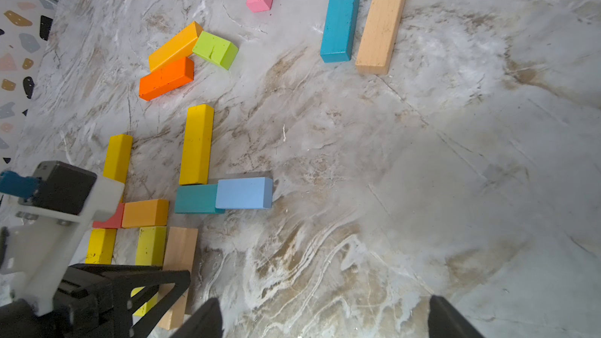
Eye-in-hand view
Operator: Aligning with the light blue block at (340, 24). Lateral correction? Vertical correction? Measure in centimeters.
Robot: right 1.2, then up 9.2
